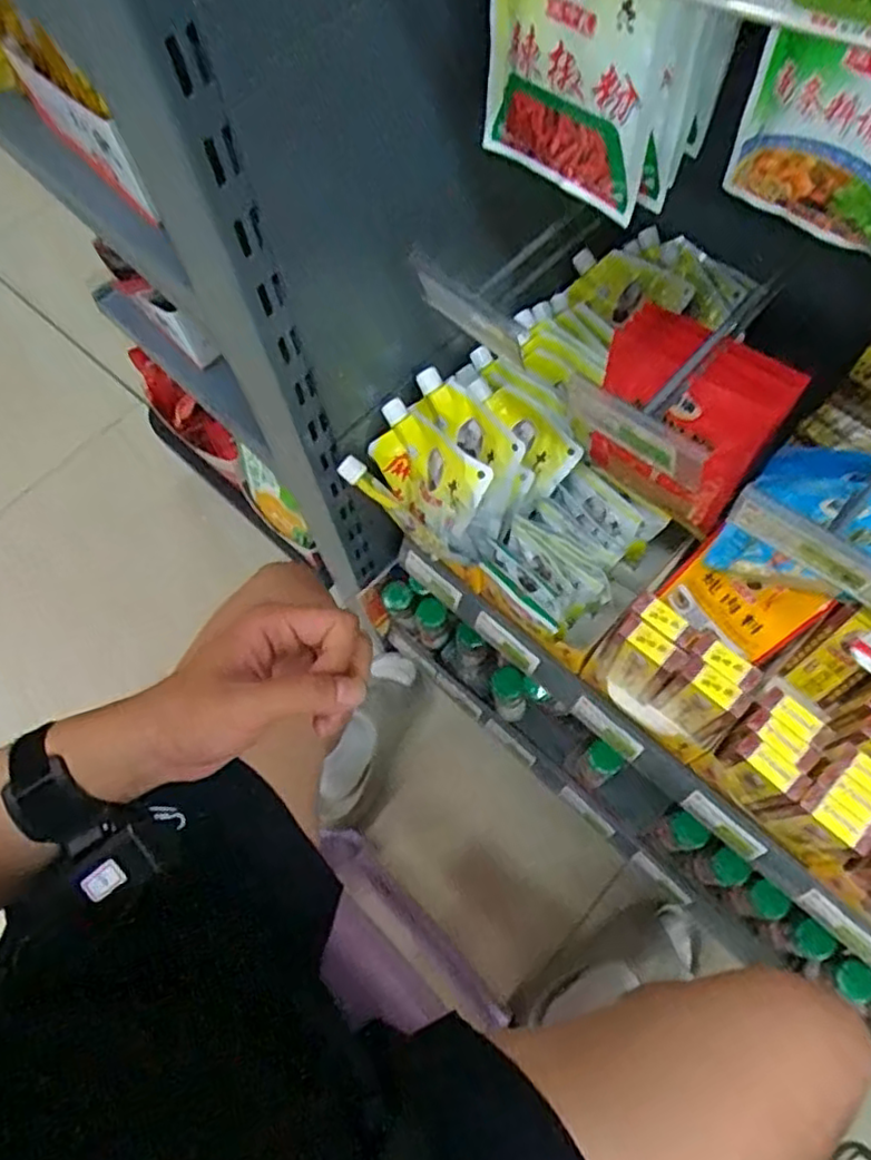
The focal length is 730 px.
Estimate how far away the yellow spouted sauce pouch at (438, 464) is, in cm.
67.0
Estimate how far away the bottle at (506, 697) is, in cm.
90.9
